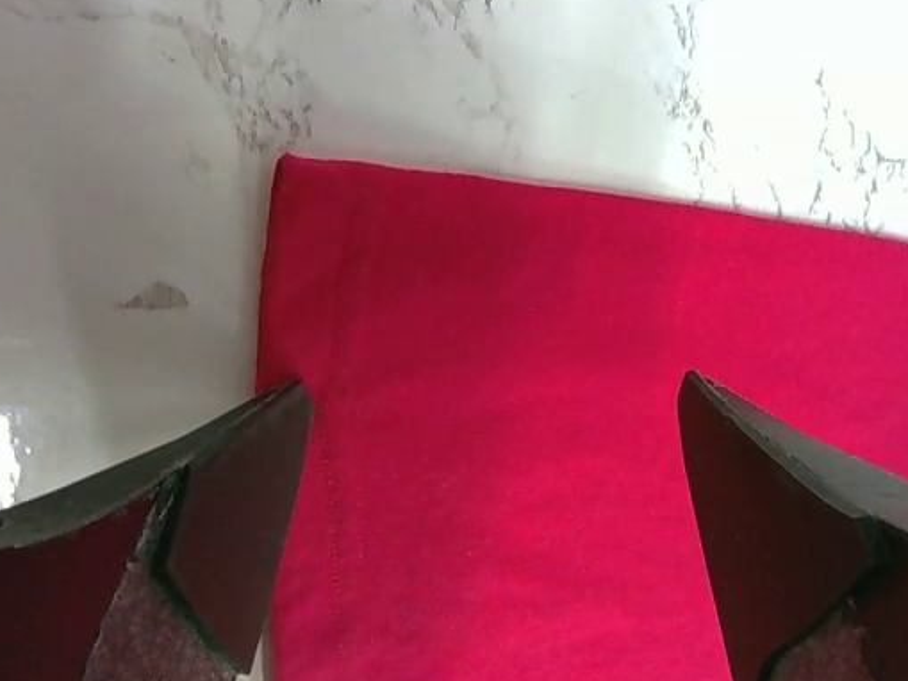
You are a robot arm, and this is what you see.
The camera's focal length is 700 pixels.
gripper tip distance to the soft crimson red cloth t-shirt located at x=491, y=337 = 2.2 cm
